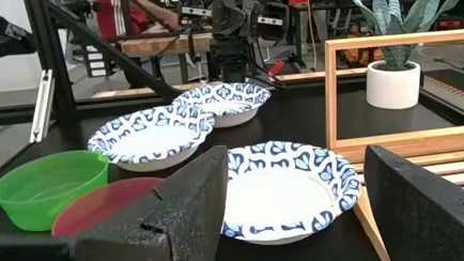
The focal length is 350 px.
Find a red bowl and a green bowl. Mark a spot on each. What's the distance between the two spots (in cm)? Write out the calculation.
Red bowl: at (113, 197), depth ≈ 38.6 cm
Green bowl: at (36, 190), depth ≈ 43.0 cm
Offset across the image ≈ 11.6 cm
Depth offset = 43.0 − 38.6 = 4.4 cm
Straight-line distance = √(offset across the image² + depth offset²) = √(11.6² + 4.4²) = 12.4 cm
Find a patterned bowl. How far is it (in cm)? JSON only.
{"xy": [151, 138], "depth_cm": 58.5}
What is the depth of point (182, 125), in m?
0.625
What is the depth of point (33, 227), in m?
0.360
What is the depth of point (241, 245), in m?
0.335
